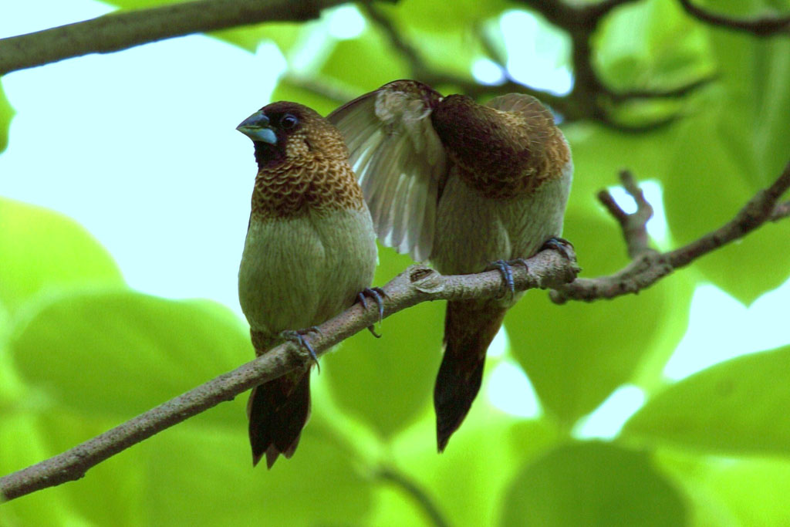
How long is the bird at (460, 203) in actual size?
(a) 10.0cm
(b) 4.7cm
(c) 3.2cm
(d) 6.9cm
(a)
